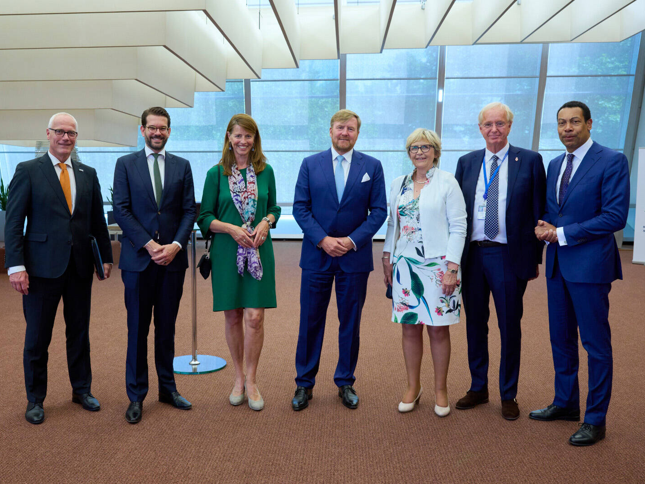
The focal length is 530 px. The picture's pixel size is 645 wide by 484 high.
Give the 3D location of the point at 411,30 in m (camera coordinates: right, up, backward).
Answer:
(1.41, 3.35, -8.46)

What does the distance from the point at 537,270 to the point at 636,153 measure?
11.1 metres

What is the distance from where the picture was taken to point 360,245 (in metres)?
3.20

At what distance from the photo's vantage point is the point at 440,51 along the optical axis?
12.1 meters

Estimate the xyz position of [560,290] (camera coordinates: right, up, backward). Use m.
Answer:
(1.34, -0.28, -3.03)

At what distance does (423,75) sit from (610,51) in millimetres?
4035

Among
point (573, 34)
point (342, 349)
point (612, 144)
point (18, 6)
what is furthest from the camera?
point (612, 144)

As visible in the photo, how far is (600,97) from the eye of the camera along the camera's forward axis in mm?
12147

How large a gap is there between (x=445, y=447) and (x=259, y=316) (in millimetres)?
1285

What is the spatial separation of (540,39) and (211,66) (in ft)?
16.3

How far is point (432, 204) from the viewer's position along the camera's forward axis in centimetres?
301

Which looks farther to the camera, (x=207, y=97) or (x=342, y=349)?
(x=207, y=97)

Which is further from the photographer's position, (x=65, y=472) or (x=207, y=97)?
(x=207, y=97)

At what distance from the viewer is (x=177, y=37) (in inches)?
230

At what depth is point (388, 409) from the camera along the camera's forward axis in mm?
3258

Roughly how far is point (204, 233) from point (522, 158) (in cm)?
194

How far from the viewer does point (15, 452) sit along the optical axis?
8.63 feet

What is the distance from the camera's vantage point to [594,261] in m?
2.81

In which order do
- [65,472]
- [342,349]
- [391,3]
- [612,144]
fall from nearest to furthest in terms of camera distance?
[65,472], [342,349], [391,3], [612,144]

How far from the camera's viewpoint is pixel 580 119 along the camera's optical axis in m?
2.87

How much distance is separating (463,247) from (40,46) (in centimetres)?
492

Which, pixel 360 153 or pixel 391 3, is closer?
pixel 360 153

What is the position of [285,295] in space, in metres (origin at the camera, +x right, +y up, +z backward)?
(-0.46, -0.68, -6.70)
